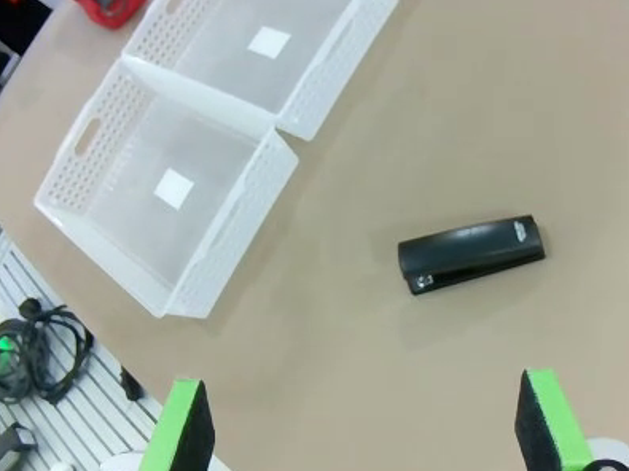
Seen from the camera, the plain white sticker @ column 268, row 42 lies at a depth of 66.7 centimetres.
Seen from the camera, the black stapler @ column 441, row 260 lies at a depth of 45.5 centimetres.
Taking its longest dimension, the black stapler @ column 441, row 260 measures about 11.5 centimetres.
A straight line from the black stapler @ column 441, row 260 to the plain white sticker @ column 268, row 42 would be 36.9 centimetres long.
